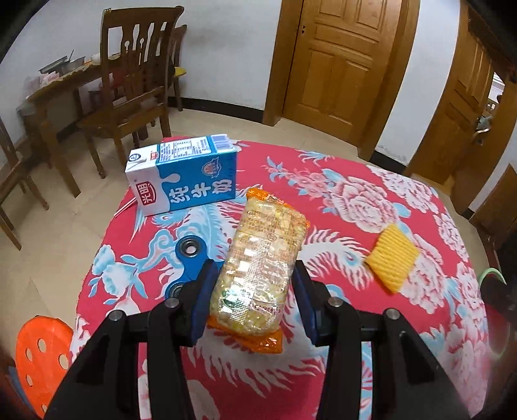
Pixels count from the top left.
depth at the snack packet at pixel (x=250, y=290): 9.9 centimeters.
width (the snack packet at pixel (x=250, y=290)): 3.8 centimeters.
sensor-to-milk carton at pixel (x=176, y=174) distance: 17.3 centimeters.
